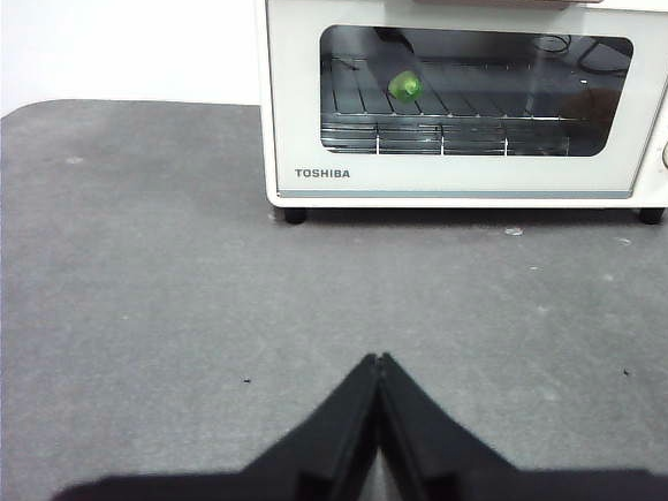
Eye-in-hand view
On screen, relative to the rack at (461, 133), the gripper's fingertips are lower.
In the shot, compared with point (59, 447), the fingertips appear higher.
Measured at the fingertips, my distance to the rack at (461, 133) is 0.30 meters.
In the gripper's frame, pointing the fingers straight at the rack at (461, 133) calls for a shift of 0.06 meters to the right and 0.03 meters up.
